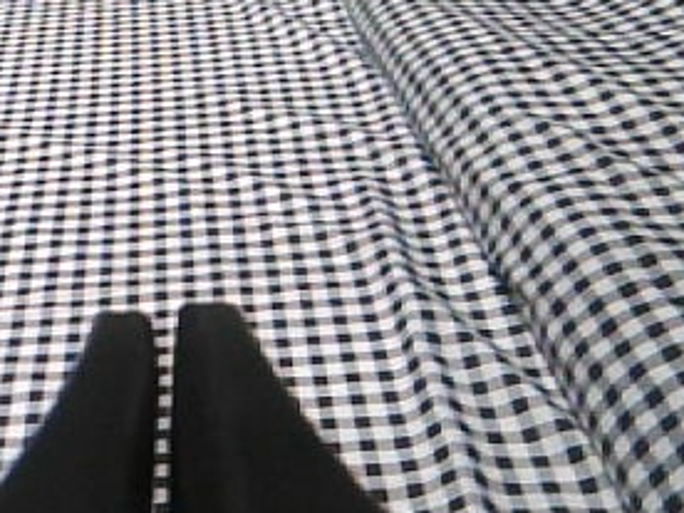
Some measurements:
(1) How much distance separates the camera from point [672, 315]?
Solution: roughly 72.7 cm
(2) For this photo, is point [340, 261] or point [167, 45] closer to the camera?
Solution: point [340, 261]
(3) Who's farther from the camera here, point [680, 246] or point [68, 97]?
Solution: point [68, 97]
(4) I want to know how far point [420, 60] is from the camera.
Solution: roughly 107.4 cm
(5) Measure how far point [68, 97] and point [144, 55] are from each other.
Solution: roughly 10.8 cm
